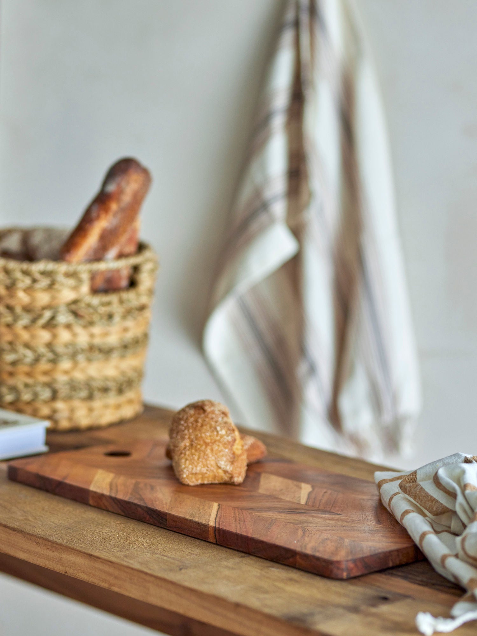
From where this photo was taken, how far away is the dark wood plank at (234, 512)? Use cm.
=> 108.6 cm
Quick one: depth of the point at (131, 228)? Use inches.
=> 57.5 in
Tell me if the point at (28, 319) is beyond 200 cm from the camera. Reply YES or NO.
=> NO
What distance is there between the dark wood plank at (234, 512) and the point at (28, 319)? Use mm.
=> 450 mm
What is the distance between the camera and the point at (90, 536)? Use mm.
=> 1069 mm
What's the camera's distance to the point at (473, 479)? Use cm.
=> 104.3 cm
